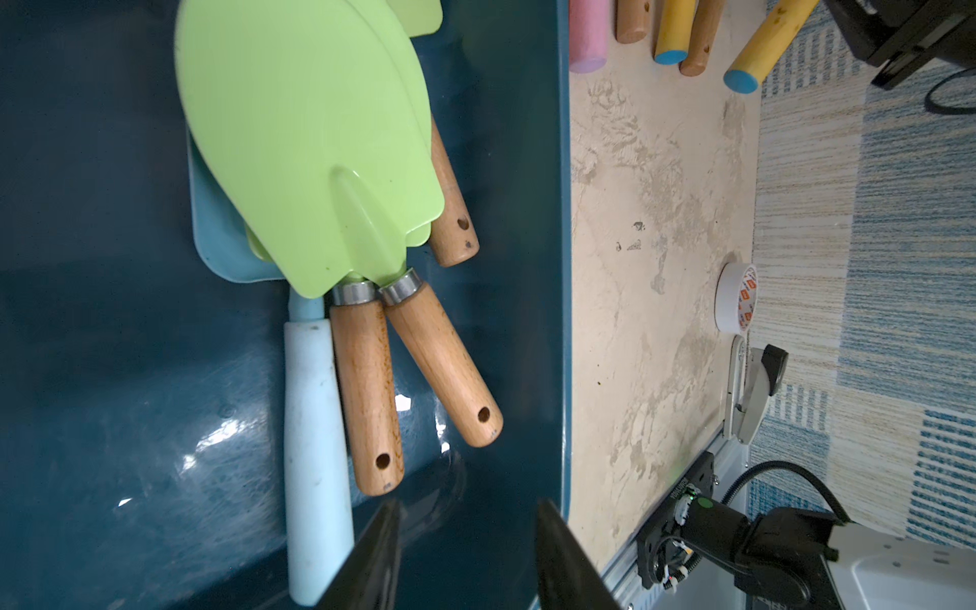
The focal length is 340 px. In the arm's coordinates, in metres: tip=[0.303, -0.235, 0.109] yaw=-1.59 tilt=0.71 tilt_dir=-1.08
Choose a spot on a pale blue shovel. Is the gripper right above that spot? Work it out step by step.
Pale blue shovel: at (314, 422)
Spot straight below the gripper: (379, 401)
Gap right in the picture ≈ -0.026 m
Gap up in the picture ≈ -0.003 m
Picture right, in the arm's axes = (cos(yaw), sin(yaw)) = (cos(-1.59), sin(-1.59)) = (-0.019, -1.000)
Picture up, in the arm's axes = (-sin(yaw), cos(yaw)) = (1.000, -0.019)
Move = gap right × picture right + gap up × picture up = -0.026 × (-0.019, -1.000) + (-0.003) × (1.000, -0.019) = (-0.003, 0.026) m
New position = tip + move = (0.303, -0.235) + (-0.003, 0.026) = (0.300, -0.209) m
Length of the move = √((-0.003)² + 0.026²) = 0.026 m
Lined up (within 0.02 m)? 0.026 ≥ 0.02, so no
